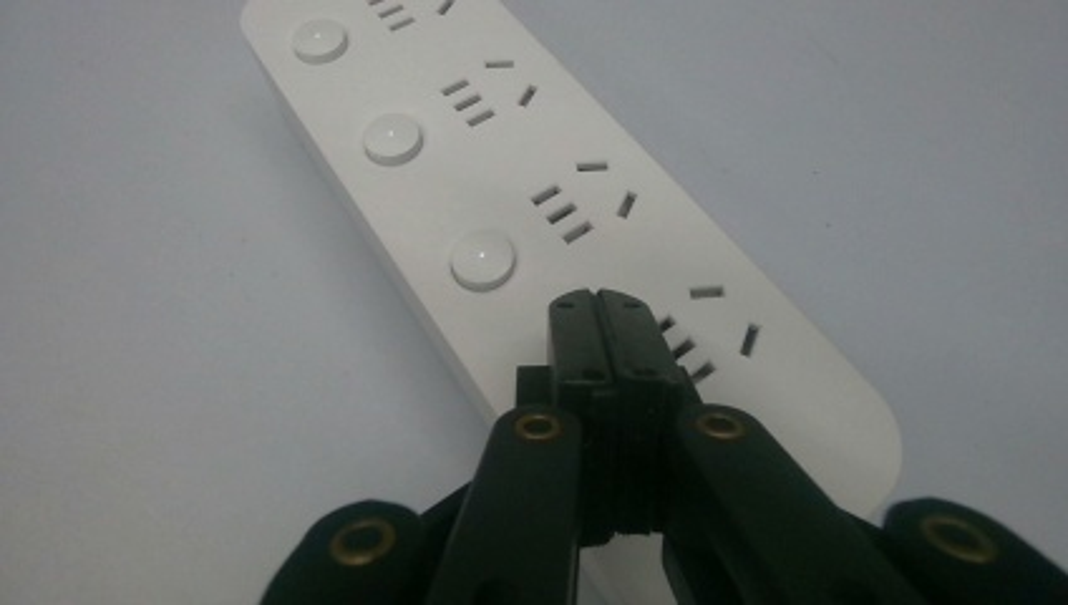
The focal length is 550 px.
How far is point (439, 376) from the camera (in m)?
0.147
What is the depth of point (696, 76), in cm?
19.6
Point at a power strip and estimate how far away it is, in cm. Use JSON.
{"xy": [517, 207], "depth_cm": 13.3}
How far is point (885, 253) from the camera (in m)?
0.166
